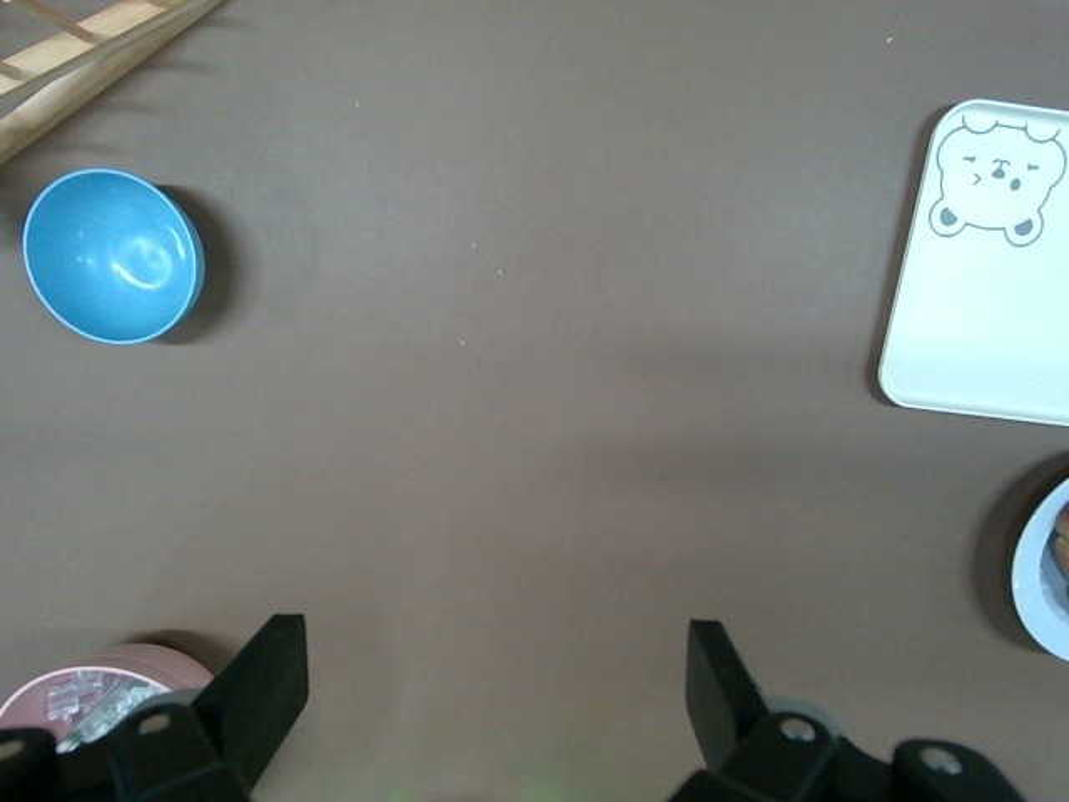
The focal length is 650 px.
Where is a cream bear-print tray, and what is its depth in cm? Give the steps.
Position in the image: (977, 333)
Opposite edges: (974, 101), (974, 413)
Size in the image = 413 − 101 = 312 px
Actual size ≈ 27.6 cm
Distance from the camera = focal length × actual size ÷ size in the image = 650 × 27.6 ÷ 312 = 57.5 cm
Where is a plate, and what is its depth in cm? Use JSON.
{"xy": [1041, 588], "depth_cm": 61.7}
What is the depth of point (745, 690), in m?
0.12
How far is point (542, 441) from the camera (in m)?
0.60
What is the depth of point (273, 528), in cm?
60.9
